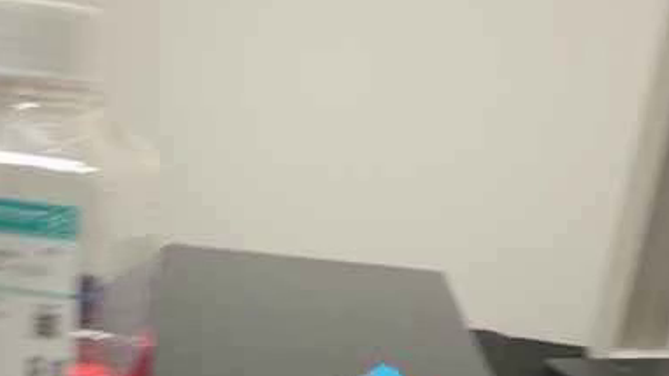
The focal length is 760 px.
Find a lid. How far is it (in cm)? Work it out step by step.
Location: (41, 39)
Opposite edges: (40, 78), (46, 1)
Span in the image = sqrt((46 - 40)**2 + (78 - 1)**2) = 77 px
Actual span ~ 2.5 cm
Distance from the camera = focal length * actual span / span in the image = 760 * 2.5 / 77 = 24.7 cm
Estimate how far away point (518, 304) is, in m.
1.12
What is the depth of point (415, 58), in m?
1.02
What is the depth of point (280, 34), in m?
1.01
